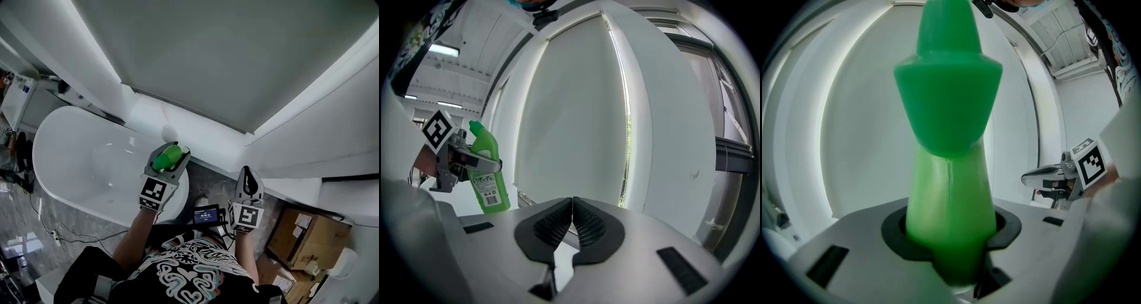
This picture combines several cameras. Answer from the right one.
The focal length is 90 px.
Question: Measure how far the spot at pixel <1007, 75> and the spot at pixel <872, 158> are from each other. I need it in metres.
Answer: Close to 0.63 m.

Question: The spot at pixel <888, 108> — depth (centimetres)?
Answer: I'd say 28 cm.

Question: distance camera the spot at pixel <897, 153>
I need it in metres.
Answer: Close to 0.30 m.

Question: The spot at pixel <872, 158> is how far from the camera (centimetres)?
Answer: That's 27 cm.

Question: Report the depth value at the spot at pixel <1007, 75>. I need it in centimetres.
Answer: The spot at pixel <1007, 75> sits about 27 cm away.

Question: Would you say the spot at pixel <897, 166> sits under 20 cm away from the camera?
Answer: no

